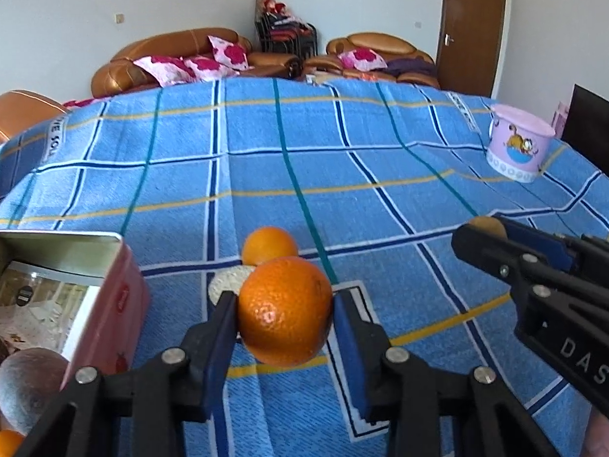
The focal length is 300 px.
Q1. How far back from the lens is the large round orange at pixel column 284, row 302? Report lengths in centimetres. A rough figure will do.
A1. From the lens, the large round orange at pixel column 284, row 302 is about 11 cm away.

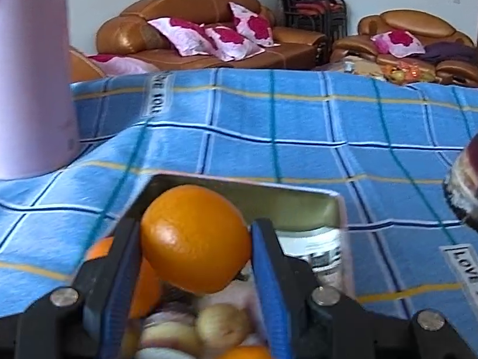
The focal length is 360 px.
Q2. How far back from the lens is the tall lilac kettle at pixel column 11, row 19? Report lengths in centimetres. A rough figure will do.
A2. From the lens, the tall lilac kettle at pixel column 11, row 19 is about 30 cm away.

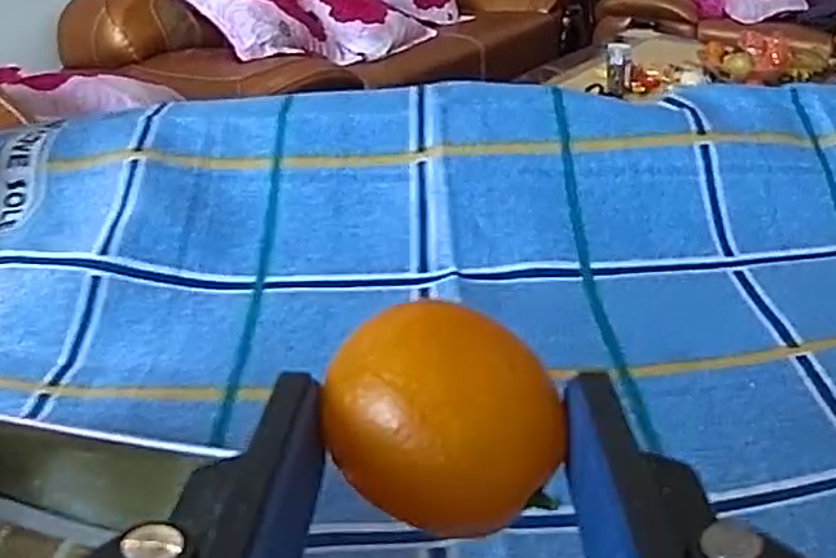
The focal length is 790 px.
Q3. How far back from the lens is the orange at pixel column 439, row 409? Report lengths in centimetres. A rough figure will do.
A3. From the lens, the orange at pixel column 439, row 409 is about 11 cm away.

